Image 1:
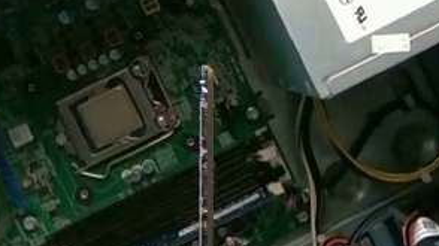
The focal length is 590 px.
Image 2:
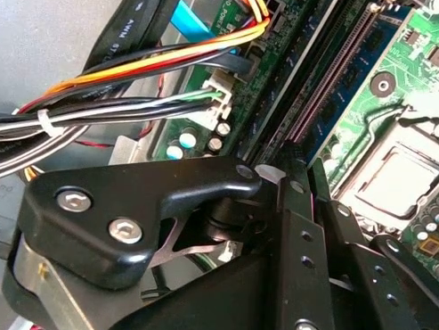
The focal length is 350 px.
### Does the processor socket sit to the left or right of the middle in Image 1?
left

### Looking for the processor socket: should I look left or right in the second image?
right

